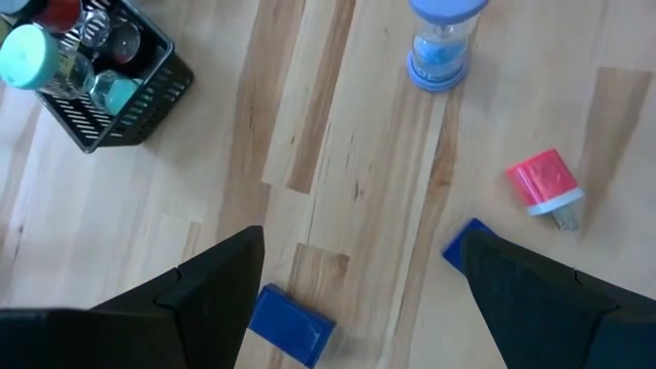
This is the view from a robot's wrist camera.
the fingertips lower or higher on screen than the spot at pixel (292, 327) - Higher.
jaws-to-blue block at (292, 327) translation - Left: 3.9 centimetres, then down: 12.7 centimetres, then forward: 9.9 centimetres.
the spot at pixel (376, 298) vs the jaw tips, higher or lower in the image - Lower.
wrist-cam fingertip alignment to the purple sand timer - Right: 6.1 centimetres, then up: 6.2 centimetres.
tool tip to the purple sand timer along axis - 13.9 centimetres.
